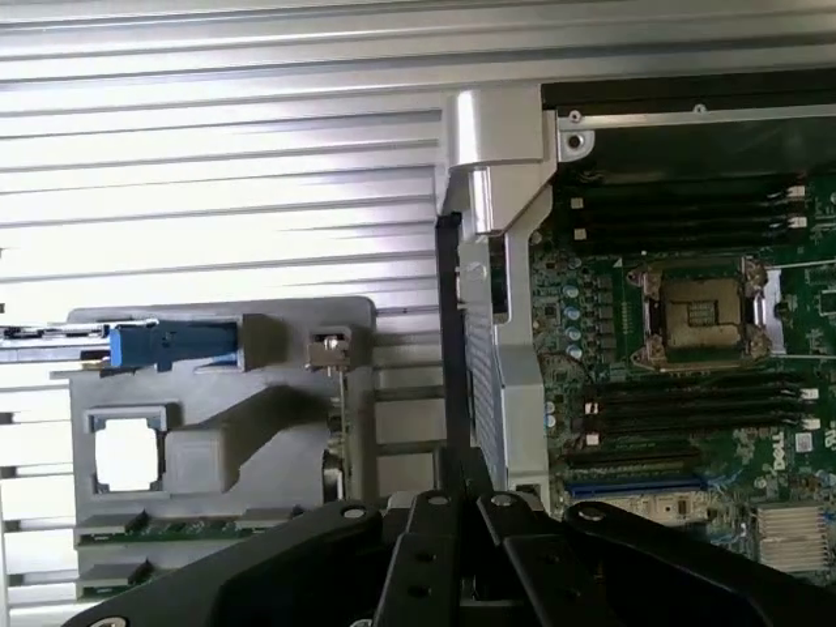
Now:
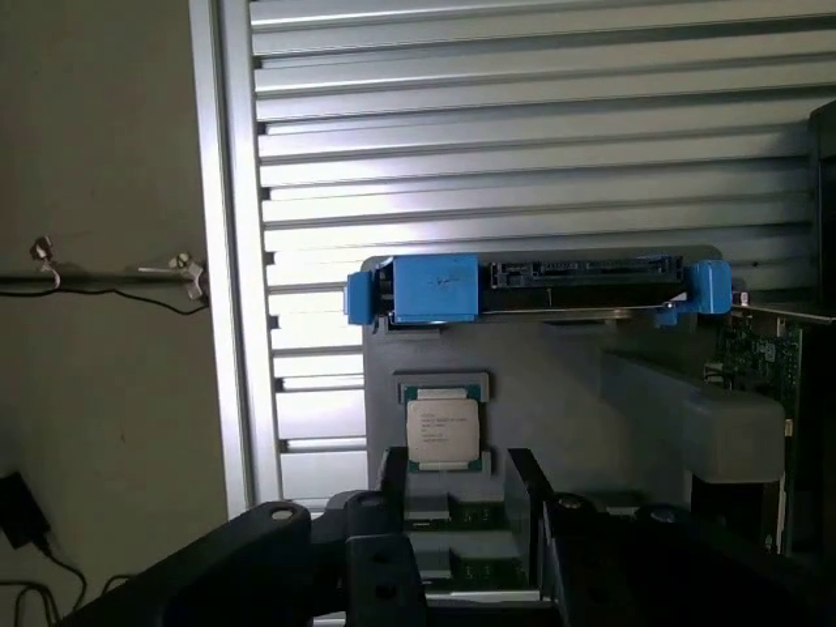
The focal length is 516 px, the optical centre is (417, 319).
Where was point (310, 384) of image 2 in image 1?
[28, 418]
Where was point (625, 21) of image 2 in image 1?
[286, 112]
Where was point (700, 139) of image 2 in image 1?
[351, 207]
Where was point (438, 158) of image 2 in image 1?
[135, 225]
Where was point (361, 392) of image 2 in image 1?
[66, 424]
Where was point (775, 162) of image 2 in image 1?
[413, 226]
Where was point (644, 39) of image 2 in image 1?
[302, 127]
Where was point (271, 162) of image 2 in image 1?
out of view
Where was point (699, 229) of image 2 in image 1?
[353, 282]
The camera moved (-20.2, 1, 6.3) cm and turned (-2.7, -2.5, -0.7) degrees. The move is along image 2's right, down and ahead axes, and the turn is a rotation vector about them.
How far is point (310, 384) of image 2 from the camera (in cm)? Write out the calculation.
Same point in image 1: (28, 418)
Lens distortion: small
With the camera's turn undone = (28, 418) rotated by (2.7, 2.5, 0.7) degrees = (64, 386)
Disparity in x = 64 − 310 = -246 px
Pixels from centre = 64 − 417 = -353 px
Depth = (focal length × move right − pixels from centre × move ahead) / disparity = (516 × (-20.2) − (-353) × 6.3) / (-246) = (-10423.2 − (-2223.9)) / (-246) = -8199.3 / (-246) = 33.3 cm
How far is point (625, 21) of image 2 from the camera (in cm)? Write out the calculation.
Same point in image 1: (286, 112)
Lens distortion: small
With the camera's turn undone = (286, 112) rotated by (2.7, 2.5, 0.7) degrees = (310, 84)
Disparity in x = 310 − 625 = -315 px
Pixels from centre = 310 − 417 = -107 px
Depth = (focal length × move right − pixels from centre × move ahead) / disparity = (516 × (-20.2) − (-107) × 6.3) / (-315) = (-10423.2 − (-674.1)) / (-315) = -9749.1 / (-315) = 30.9 cm
